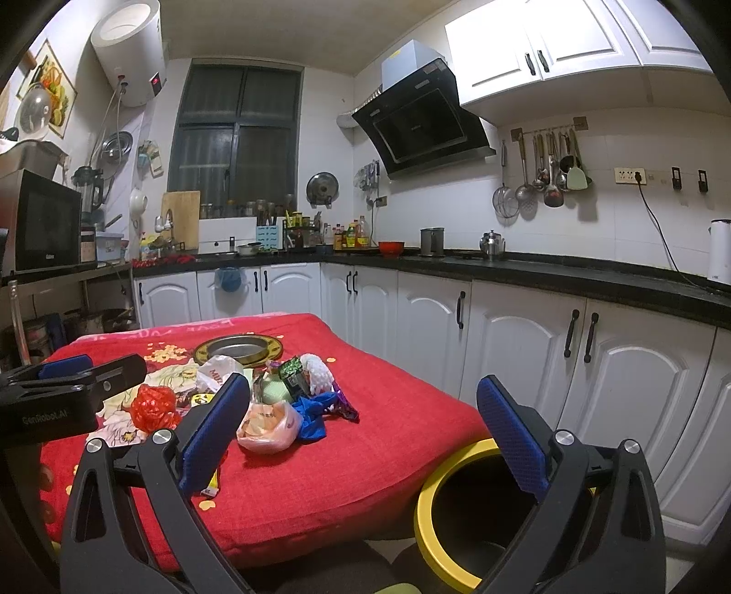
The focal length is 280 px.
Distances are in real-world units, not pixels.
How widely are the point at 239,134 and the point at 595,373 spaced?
281.2 centimetres

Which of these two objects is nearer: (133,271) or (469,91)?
(469,91)

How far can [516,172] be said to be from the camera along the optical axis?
1.140 meters

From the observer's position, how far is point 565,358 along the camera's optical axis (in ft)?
1.926

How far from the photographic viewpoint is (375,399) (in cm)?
40.7

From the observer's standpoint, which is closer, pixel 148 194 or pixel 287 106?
pixel 148 194

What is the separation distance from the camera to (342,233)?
2.328 metres

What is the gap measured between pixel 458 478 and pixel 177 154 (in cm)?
267.2

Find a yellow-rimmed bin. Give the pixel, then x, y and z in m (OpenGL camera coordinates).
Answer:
(439, 484), at (0.096, -0.234, -0.291)

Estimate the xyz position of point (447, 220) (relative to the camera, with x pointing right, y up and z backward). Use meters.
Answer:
(0.508, 0.481, -1.591)

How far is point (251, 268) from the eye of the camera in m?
1.643

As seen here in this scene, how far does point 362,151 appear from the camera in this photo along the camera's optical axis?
231.2 centimetres

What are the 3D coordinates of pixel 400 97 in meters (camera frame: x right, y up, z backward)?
(0.218, 1.186, -1.314)

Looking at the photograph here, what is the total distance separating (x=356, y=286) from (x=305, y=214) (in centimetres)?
114.3

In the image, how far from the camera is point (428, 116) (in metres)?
1.311

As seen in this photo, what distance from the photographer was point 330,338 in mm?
654

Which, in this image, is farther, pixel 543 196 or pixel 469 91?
pixel 543 196

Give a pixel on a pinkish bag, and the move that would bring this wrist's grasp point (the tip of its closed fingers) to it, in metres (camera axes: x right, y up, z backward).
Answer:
[268,424], offset (-0.105, -0.100, -0.145)

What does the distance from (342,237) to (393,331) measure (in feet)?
4.211
